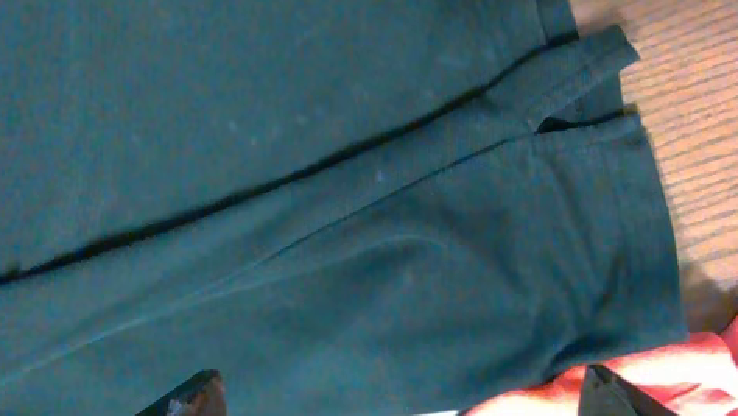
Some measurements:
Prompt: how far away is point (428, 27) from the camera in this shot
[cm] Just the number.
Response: 21.5

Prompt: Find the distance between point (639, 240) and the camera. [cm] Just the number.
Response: 21.1

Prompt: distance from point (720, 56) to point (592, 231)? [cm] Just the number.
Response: 8.4

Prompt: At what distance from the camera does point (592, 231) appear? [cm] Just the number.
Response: 21.6

